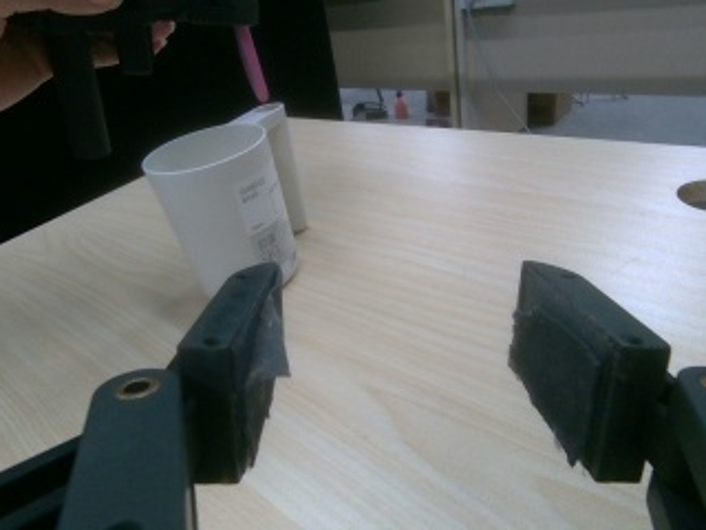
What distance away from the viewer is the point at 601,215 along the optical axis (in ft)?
1.075

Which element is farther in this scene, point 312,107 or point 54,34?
point 312,107

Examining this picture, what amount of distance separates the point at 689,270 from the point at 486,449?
6.56 inches

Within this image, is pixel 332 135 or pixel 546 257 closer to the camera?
pixel 546 257

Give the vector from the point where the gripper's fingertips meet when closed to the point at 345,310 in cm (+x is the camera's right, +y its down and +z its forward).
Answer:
(-1.4, 2.1, 17.9)

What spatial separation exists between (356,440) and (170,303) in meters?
0.180

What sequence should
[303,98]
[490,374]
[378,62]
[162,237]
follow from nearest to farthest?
1. [490,374]
2. [162,237]
3. [303,98]
4. [378,62]

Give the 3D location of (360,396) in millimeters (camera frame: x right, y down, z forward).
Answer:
(4, 64, 234)

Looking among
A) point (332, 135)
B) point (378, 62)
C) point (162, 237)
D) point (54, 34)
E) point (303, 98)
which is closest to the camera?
point (54, 34)

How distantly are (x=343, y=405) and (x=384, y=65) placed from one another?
1809 mm

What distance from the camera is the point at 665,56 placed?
1.352m

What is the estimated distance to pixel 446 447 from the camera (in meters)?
0.203

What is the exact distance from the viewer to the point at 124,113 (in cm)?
90.9

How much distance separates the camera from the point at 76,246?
1.438 ft

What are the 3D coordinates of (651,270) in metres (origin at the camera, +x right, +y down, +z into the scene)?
(0.171, 0.003, 0.271)

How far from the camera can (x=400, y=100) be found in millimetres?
2527

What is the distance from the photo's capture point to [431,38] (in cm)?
166.3

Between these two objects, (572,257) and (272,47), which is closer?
(572,257)

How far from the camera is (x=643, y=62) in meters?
1.395

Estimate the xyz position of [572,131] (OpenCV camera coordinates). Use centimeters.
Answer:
(97.7, -59.4, 211.6)

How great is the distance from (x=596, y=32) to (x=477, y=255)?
1.461m

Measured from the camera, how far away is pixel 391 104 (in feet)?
8.569

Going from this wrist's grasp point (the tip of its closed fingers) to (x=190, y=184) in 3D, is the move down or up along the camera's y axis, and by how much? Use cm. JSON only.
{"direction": "up", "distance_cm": 5.1}

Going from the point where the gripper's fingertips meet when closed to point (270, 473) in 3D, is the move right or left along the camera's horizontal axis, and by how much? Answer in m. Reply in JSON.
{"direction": "left", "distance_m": 0.046}

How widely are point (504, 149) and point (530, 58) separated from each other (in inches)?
52.83

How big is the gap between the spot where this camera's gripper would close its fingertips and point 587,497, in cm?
12.7

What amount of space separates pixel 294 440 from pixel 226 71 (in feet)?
3.382
